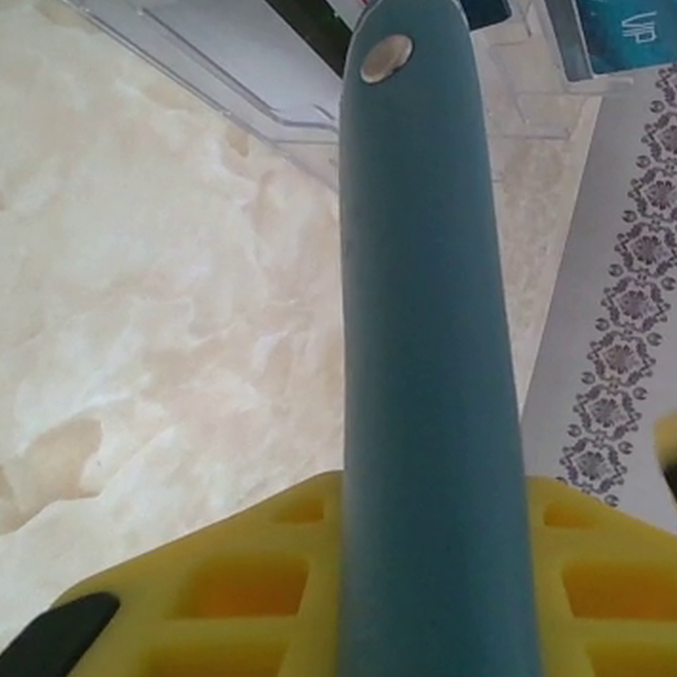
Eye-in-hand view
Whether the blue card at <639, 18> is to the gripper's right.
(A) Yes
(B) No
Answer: A
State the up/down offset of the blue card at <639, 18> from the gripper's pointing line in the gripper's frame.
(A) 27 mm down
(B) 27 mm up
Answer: B
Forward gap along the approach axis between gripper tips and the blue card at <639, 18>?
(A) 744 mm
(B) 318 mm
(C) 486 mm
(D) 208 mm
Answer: D
